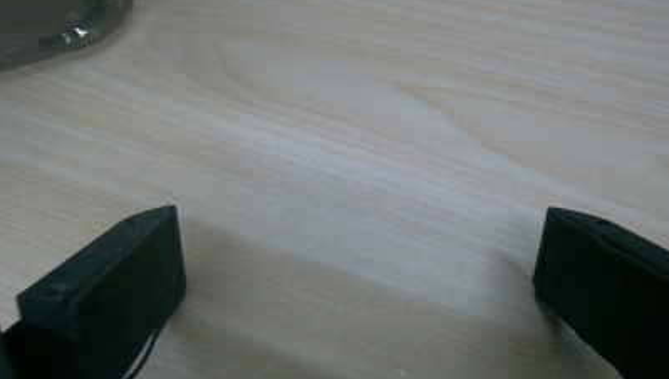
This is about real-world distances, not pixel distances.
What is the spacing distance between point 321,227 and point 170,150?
2.20 inches

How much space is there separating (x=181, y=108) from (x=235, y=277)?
64 millimetres

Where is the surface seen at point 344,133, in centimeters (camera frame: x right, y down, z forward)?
(0.3, -1.8, 12.0)

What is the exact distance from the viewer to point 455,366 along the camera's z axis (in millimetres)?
88

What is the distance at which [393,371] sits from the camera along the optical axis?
3.45 inches

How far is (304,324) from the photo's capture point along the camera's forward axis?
3.63 inches

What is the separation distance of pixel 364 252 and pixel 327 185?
0.93 inches

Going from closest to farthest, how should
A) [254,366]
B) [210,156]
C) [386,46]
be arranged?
[254,366] < [210,156] < [386,46]

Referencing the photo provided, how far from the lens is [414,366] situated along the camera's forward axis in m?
0.088

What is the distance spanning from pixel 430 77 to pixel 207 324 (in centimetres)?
10.8

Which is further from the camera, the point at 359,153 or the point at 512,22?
the point at 512,22

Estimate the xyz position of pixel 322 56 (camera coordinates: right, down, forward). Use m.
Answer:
(-0.004, -0.050, 0.137)

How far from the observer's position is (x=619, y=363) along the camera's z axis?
0.216 feet

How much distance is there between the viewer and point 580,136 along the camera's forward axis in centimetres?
12.1

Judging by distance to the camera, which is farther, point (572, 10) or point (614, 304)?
point (572, 10)

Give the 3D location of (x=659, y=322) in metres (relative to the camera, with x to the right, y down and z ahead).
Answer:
(0.052, 0.021, 0.059)

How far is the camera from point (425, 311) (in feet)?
0.309

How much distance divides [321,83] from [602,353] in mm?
108

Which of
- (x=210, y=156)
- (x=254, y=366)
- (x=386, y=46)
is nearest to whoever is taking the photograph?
(x=254, y=366)

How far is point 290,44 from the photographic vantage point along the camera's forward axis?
0.140 metres

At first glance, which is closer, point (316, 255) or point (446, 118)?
point (316, 255)

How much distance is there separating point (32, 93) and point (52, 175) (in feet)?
0.127

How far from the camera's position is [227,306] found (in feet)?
0.309
